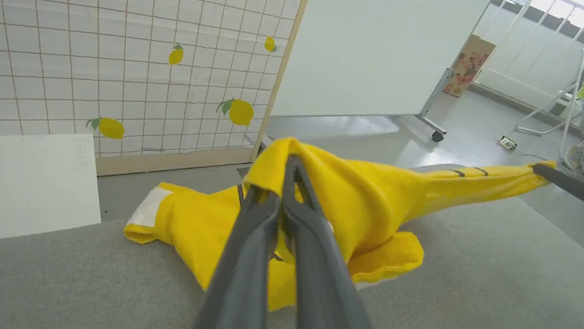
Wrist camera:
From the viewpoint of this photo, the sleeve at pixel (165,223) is 290 mm away.
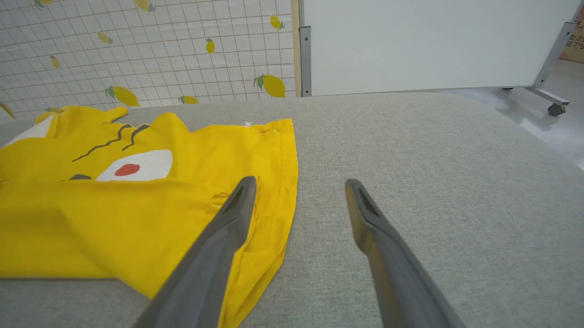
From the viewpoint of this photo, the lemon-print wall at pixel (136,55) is 776 mm away.
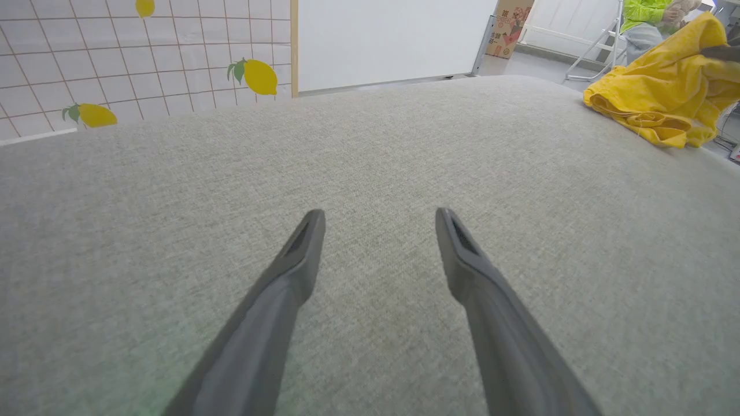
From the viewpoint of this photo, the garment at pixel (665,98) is 323 mm away.
